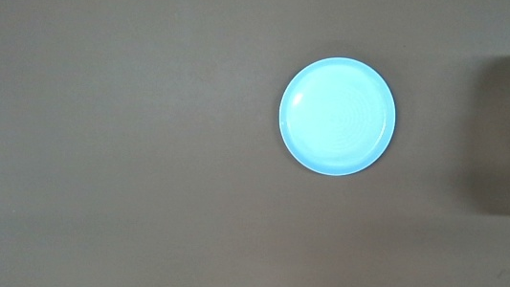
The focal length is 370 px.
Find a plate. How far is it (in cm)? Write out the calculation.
Position in the image: (337, 116)
Endpoints: (337, 57), (337, 175)
Size in pixels = 175 - 57 = 118 px
Real size ~ 18.5 cm
Depth = focal length * real size / size in pixels = 370 * 18.5 / 118 = 58.0 cm
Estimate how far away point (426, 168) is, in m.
0.617
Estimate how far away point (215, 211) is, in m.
0.650
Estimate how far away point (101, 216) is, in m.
0.662
